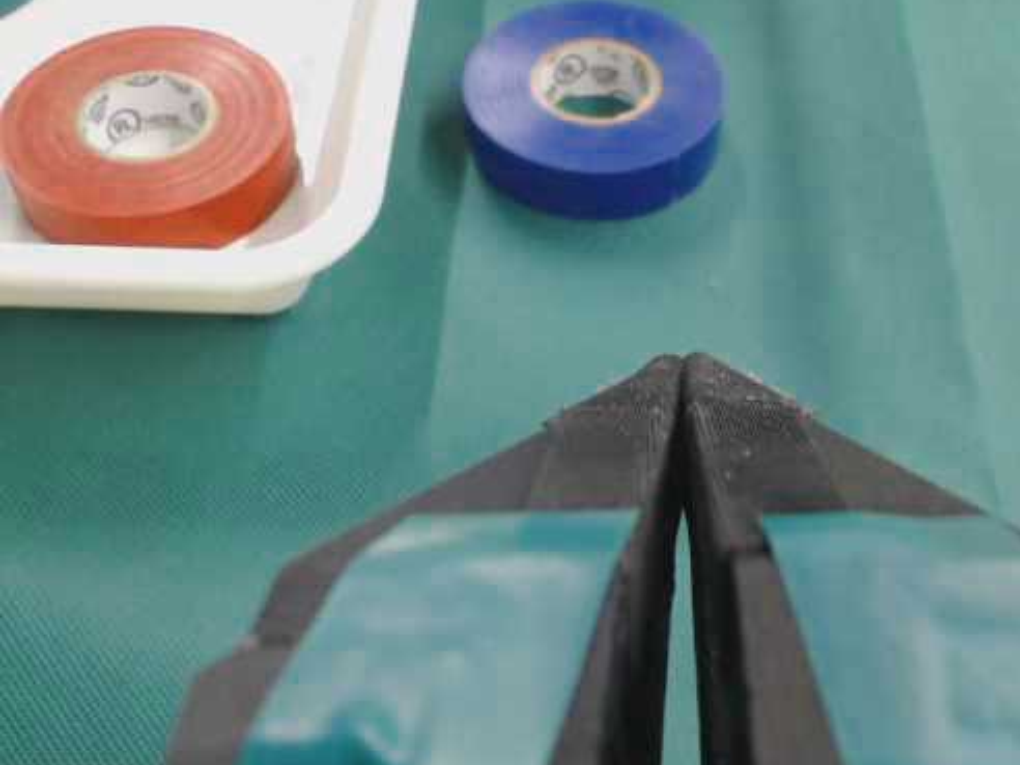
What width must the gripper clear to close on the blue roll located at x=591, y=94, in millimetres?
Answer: 72
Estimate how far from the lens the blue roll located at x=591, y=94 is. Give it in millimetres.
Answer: 395
